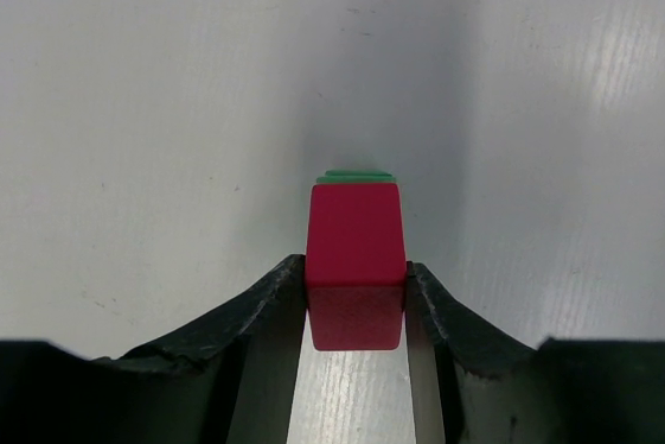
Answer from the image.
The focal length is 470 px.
[request] I want to know the distance between the gripper fingertips and the red block. (in centimeters)
[reply] Around 1.1 centimeters to the red block.
